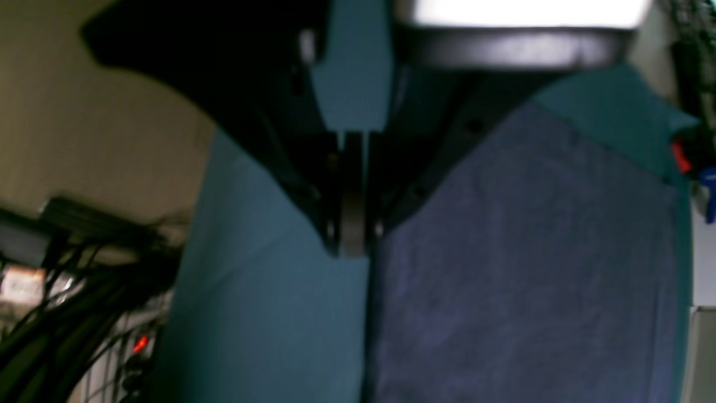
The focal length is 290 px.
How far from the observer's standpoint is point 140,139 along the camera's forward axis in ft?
2.512

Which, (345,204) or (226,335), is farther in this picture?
(226,335)

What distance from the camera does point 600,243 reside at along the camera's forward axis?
0.999 ft

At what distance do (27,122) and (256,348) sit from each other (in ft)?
2.981

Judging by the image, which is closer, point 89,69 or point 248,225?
point 248,225

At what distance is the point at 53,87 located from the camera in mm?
684

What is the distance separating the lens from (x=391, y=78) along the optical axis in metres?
0.185

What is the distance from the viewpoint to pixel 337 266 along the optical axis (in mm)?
155

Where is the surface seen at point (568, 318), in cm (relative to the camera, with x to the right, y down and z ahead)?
(18.3, 10.3, 26.3)

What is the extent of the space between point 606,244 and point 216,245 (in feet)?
1.211

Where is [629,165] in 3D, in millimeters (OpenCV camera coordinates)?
(325, -42, 359)

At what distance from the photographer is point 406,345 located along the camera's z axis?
0.171 meters

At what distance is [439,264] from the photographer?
7.55 inches

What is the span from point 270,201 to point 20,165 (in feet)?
2.852

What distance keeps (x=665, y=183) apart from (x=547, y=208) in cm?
33.0

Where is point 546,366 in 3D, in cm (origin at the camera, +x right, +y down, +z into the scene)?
(15.2, 13.4, 24.3)

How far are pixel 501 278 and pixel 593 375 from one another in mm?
164

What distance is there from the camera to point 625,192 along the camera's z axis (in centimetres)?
34.6

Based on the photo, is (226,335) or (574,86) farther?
(574,86)

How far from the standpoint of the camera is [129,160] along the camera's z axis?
29.58 inches

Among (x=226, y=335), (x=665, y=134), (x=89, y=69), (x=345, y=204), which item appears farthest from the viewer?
(x=89, y=69)

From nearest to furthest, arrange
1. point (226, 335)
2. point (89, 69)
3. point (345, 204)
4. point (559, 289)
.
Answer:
point (345, 204), point (226, 335), point (559, 289), point (89, 69)

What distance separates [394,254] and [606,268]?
270mm
